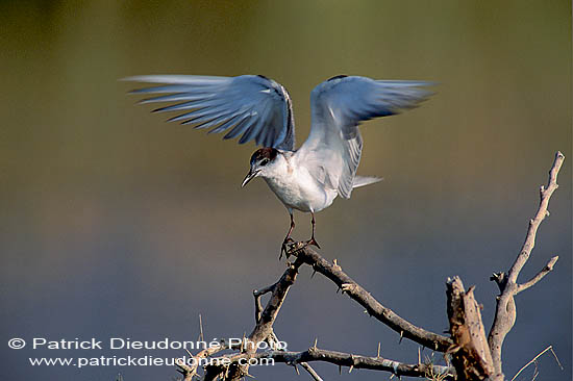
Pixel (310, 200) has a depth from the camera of 140cm.
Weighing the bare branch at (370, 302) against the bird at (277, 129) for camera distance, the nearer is the bare branch.
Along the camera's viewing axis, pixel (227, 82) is 143cm out.
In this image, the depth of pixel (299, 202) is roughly 140cm.
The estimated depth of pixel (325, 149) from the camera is 141cm.
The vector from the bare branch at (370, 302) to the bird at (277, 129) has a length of 40cm.
